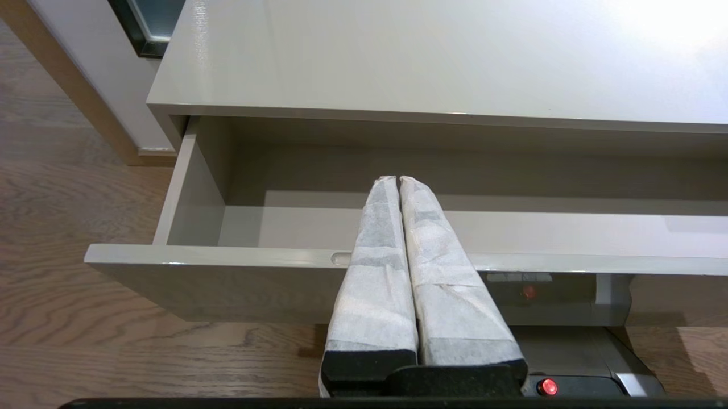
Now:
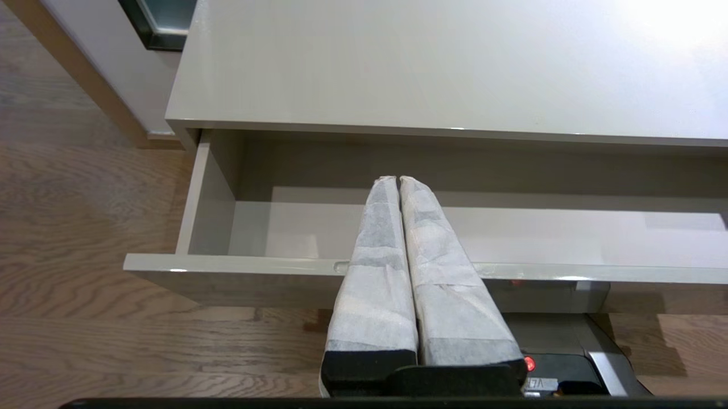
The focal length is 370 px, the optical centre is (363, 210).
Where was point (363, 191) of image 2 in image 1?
[362, 195]
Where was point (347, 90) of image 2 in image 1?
[347, 75]
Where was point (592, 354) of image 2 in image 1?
[620, 376]
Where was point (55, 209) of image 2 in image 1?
[35, 228]
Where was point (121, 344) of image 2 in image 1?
[96, 374]
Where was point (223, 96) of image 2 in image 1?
[212, 81]
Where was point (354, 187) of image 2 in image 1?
[353, 191]
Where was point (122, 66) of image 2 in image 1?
[113, 76]
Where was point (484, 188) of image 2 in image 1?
[492, 192]
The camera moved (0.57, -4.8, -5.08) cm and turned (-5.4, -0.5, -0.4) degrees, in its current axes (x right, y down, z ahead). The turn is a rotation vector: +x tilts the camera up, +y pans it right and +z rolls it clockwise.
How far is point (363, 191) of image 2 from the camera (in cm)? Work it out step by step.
Same point in image 1: (362, 195)
Lens distortion: small
Without the rotation = (362, 195) rotated by (5.4, 0.5, 0.4) degrees = (365, 160)
Parallax in y = 160 - 191 = -31 px
Pixels from centre = 160 - 210 = -50 px
Depth = (focal length · move down - pixels from centre · move ahead) / parallax = (370 · (-4.8) - (-50) · (-5.08)) / (-31) = (-1776 - 254) / (-31) = -2030 / (-31) = 65.5 cm
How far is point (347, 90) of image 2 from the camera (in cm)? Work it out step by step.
Same point in image 1: (347, 75)
Lens distortion: small
Without the rotation = (347, 75) rotated by (5.4, 0.5, 0.4) degrees = (351, 34)
Parallax in y = 34 - 90 = -56 px
Pixels from centre = 34 - 210 = -176 px
Depth = (focal length · move down - pixels from centre · move ahead) / parallax = (370 · (-4.8) - (-176) · (-5.08)) / (-56) = (-1776 - 894.08) / (-56) = -2670.08 / (-56) = 47.7 cm
